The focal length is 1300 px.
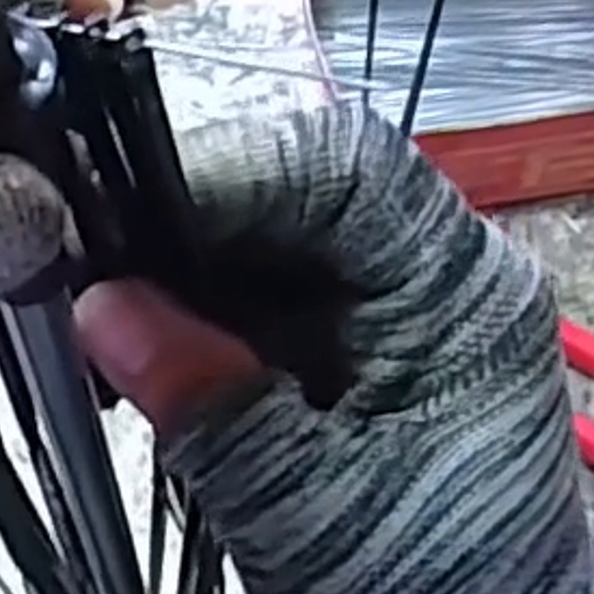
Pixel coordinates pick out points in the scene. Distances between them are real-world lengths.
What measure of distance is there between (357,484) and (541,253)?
0.26 metres

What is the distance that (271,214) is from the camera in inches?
7.69

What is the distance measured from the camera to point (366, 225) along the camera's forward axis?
0.646 ft

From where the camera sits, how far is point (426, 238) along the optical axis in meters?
0.20

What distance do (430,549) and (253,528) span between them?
0.090ft

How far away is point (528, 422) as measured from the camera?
205mm

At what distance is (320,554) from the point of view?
0.20 meters

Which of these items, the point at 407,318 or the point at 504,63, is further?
the point at 504,63

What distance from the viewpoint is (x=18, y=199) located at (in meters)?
0.14

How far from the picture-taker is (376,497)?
0.659 feet

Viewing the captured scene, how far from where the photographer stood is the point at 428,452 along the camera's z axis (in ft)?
0.67

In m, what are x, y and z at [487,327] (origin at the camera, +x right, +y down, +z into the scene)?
(0.030, 0.005, 0.203)

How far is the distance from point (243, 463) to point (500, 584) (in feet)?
0.15

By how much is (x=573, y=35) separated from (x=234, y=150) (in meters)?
0.30

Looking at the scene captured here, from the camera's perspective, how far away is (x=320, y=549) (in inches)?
7.83

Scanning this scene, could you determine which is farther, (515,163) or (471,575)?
(515,163)

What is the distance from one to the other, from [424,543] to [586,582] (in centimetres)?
3.9

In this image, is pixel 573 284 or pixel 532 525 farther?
pixel 573 284

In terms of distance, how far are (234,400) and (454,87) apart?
27.1 cm

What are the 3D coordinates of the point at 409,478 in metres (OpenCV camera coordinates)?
(0.017, 0.028, 0.202)

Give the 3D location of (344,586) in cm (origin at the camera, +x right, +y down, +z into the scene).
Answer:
(0.7, 4.4, 20.0)
